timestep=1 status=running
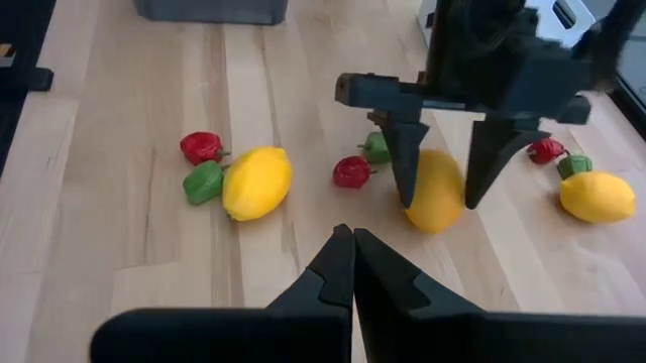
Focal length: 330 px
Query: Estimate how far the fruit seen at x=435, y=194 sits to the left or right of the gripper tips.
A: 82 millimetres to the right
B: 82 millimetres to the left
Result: A
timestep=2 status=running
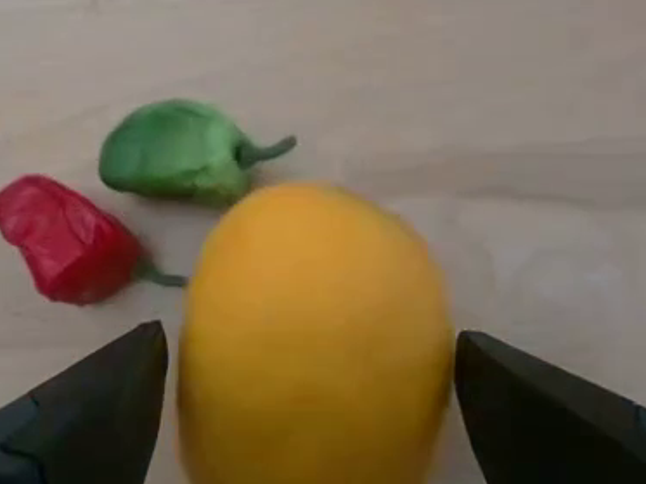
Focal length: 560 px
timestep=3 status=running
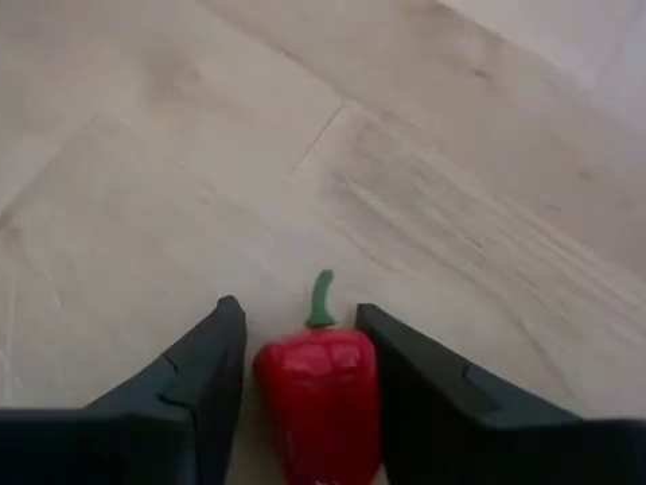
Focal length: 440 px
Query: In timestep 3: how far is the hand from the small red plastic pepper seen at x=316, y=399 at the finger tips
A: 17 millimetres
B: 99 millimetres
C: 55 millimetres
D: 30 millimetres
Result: D
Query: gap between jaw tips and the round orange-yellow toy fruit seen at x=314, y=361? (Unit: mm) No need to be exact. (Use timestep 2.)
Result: 16 millimetres.
